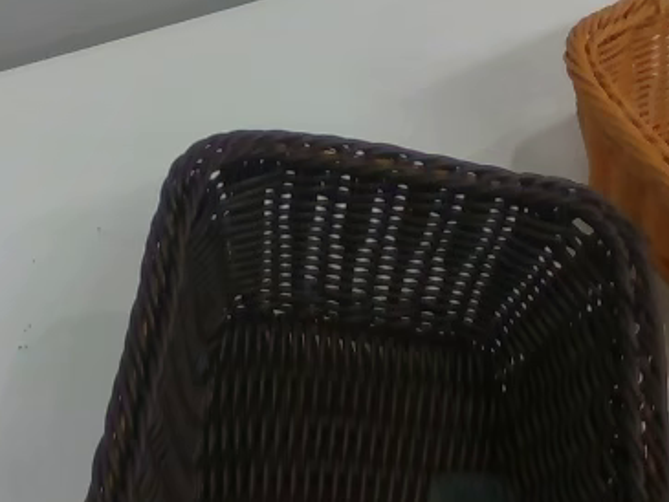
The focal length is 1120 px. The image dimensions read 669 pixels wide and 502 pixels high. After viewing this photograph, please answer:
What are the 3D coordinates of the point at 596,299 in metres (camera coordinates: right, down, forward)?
(0.110, 0.021, 0.480)

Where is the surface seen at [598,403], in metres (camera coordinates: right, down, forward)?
(0.104, 0.061, 0.452)

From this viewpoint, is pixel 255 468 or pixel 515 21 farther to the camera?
pixel 515 21

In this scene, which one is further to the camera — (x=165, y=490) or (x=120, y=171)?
(x=120, y=171)

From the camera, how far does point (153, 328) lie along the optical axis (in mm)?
424

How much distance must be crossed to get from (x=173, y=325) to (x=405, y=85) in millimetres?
290

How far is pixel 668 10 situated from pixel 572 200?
166mm

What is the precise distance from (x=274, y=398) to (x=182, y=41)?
259 mm

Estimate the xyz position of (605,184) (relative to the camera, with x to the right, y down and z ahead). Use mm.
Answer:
(139, -34, 593)

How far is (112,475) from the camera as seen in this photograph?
1.261 ft

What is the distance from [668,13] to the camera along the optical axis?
60.1cm

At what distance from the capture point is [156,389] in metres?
0.411

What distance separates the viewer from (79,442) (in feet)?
1.650

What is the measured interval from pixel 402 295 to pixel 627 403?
5.31 inches

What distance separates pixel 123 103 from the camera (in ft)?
2.082

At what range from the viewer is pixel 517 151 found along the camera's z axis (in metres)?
0.649

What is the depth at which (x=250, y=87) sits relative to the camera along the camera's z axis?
65.5 cm

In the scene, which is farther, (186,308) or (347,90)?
(347,90)

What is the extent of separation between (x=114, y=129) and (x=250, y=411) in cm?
20.1

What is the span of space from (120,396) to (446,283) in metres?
0.186

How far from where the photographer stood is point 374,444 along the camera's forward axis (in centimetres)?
50.2
